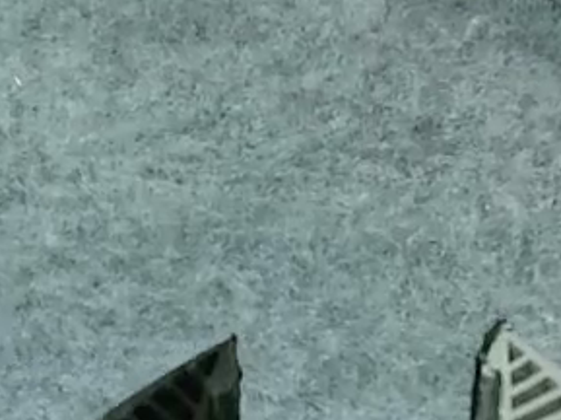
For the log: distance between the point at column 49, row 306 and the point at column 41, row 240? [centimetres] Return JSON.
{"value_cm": 1.5}

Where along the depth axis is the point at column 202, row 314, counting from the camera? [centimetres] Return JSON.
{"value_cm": 18.7}

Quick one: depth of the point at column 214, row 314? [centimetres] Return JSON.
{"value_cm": 18.7}

